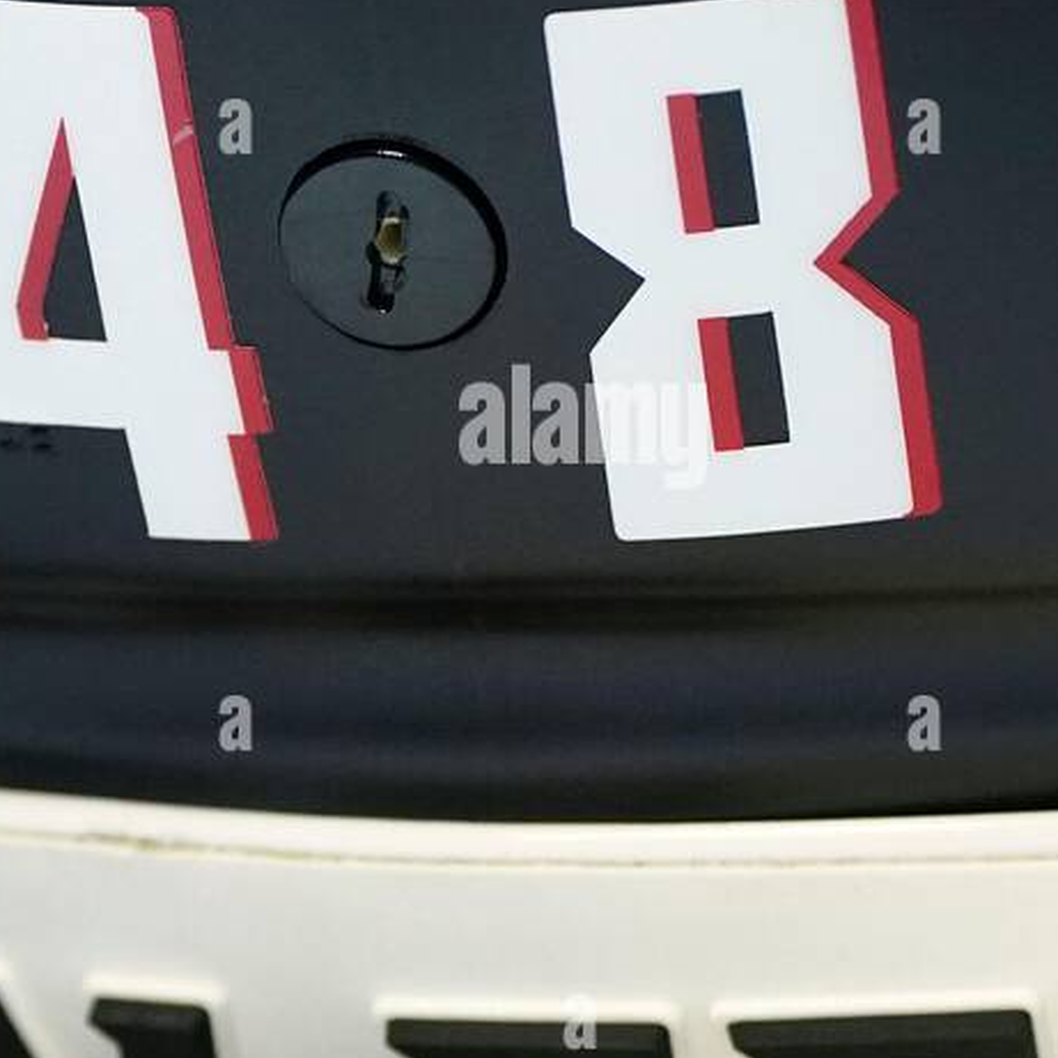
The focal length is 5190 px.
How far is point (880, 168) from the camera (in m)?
0.328
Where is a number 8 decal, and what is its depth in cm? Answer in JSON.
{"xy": [744, 262], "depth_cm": 33.0}
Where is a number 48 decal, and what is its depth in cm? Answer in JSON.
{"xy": [620, 182], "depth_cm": 32.9}
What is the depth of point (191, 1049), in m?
0.347
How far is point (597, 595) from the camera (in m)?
0.343
